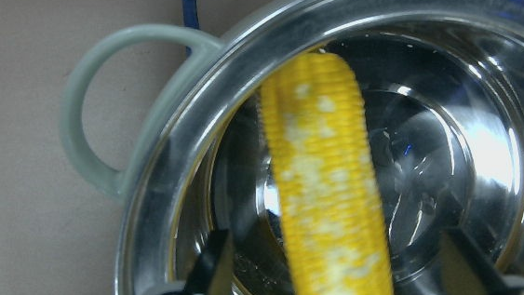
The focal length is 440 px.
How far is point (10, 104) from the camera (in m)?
0.268
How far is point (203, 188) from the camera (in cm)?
23.5
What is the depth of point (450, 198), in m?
0.280
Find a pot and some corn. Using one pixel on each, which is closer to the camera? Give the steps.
Pot: pixel (468, 53), depth ≈ 23.4 cm
Corn: pixel (311, 100), depth ≈ 19.1 cm
Depths: 19.1 < 23.4
Answer: corn
